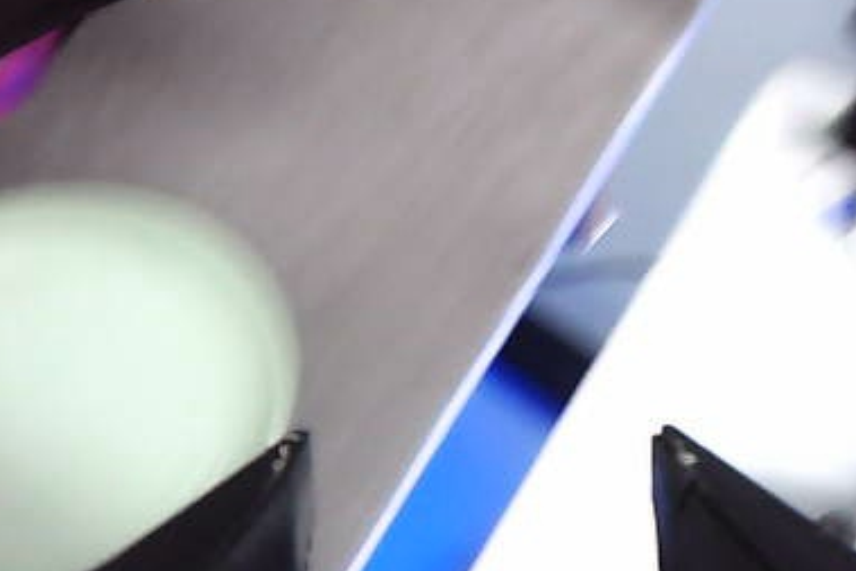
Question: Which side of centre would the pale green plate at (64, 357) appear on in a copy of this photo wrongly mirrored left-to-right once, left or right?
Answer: Right

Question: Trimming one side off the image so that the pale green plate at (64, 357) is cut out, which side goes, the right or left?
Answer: Left

